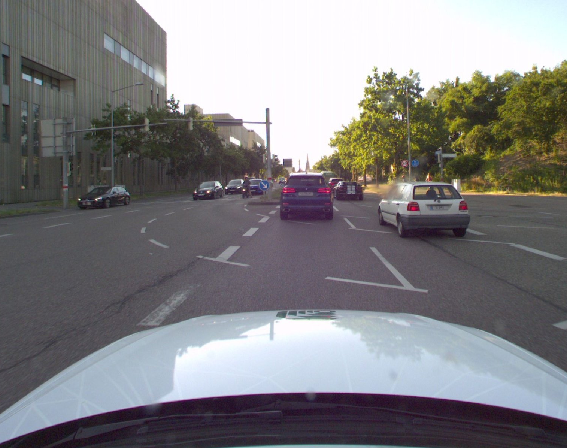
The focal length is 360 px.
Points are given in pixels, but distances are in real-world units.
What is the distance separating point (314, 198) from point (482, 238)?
211 inches

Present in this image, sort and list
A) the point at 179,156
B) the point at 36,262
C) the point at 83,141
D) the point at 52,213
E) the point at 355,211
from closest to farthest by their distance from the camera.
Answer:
the point at 36,262 → the point at 355,211 → the point at 52,213 → the point at 83,141 → the point at 179,156

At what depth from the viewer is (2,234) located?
12.6 metres

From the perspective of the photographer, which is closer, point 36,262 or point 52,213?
point 36,262

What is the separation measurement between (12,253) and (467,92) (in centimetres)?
4961

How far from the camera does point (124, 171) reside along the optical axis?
47.8m

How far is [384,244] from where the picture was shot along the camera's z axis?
8.40 m

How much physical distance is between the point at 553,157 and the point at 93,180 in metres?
46.2

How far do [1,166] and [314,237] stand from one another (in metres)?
30.3

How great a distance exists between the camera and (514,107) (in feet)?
102

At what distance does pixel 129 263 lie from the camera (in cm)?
715

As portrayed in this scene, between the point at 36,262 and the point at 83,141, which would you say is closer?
the point at 36,262

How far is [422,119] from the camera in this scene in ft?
100

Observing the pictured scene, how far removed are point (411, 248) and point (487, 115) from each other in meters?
46.3

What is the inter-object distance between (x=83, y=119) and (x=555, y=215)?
42.0m

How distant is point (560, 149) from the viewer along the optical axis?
2975 centimetres

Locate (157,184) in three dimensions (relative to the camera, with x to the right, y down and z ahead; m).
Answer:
(-19.84, -6.43, 58.17)

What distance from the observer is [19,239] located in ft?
37.2

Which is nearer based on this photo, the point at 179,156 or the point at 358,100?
the point at 358,100

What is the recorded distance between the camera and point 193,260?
717 centimetres

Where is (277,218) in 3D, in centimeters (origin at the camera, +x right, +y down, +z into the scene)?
(-20, -27, 1410)

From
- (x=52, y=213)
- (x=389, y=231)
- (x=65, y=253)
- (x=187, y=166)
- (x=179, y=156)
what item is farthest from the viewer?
(x=187, y=166)

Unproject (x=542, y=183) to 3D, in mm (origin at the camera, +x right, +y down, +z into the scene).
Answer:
(20539, -3152, 27527)
